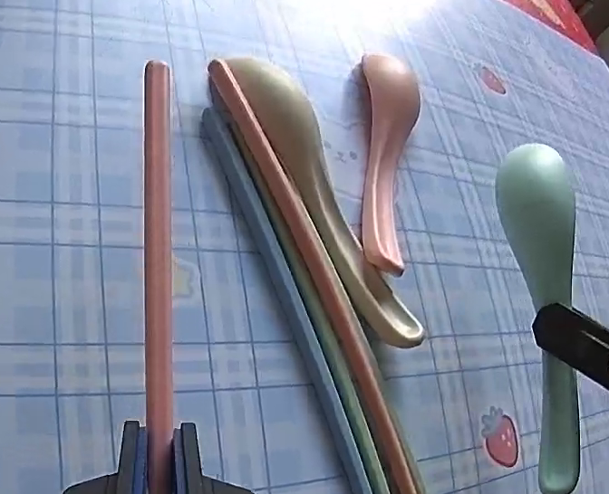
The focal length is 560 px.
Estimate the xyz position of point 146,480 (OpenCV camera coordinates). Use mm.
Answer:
(-27, 43, 92)

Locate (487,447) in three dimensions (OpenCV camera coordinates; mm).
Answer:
(86, 85, 230)

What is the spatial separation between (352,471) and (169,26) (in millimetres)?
205

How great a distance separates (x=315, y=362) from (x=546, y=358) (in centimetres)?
9.4

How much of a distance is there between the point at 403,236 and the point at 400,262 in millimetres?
33

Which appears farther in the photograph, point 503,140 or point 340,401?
point 503,140

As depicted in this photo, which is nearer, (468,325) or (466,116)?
(468,325)

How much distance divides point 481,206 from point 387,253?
10.3 centimetres

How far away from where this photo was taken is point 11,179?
171 millimetres

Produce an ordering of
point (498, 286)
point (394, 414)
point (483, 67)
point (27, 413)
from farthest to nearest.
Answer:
1. point (483, 67)
2. point (498, 286)
3. point (394, 414)
4. point (27, 413)

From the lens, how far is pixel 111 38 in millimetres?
221

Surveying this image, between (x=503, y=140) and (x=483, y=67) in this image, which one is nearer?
(x=503, y=140)

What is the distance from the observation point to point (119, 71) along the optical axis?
21.4 cm

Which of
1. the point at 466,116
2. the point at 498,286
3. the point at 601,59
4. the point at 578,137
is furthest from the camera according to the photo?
the point at 601,59

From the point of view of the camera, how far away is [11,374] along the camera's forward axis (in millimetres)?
145

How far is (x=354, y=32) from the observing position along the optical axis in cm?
31.3

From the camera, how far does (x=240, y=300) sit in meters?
0.20

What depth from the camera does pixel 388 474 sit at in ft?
0.64

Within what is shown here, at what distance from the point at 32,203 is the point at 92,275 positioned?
33mm

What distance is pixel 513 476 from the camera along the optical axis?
23.3 cm

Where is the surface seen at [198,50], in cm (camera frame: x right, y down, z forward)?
(-4.5, -9.1, 24.3)

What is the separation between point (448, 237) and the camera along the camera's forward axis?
0.27 meters

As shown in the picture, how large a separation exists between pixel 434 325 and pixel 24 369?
169 millimetres
